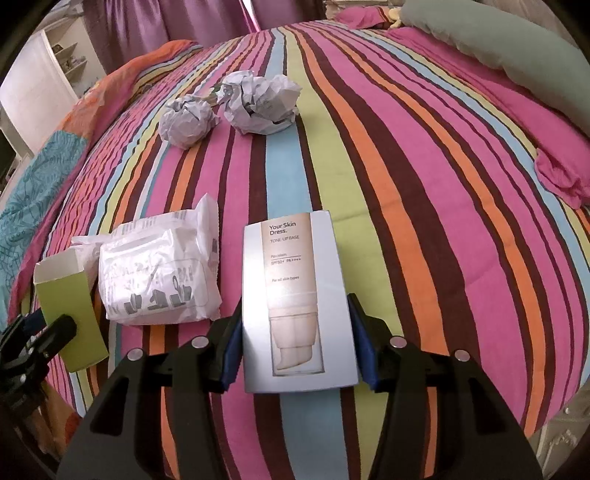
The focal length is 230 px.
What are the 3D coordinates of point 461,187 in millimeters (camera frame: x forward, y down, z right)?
(140, -43, 128)

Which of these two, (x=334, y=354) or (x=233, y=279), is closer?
(x=334, y=354)

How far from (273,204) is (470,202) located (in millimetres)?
151

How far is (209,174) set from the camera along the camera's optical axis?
0.644ft

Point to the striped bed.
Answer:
[424, 185]

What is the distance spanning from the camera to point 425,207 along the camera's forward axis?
13.9cm

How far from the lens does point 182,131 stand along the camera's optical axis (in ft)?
0.670

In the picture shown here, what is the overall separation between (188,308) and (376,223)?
0.413 ft

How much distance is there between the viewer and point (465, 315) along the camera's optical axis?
0.100 m

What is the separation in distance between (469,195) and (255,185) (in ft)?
0.564

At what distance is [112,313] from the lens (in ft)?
0.337

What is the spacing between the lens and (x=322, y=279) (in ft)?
0.314

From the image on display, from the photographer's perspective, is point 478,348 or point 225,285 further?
point 225,285

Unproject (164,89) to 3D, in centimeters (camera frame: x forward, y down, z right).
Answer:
(47.7, -46.3, -41.0)

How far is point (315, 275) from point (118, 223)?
0.789 ft

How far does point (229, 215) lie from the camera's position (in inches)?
6.53

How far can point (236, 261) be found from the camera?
0.146 meters
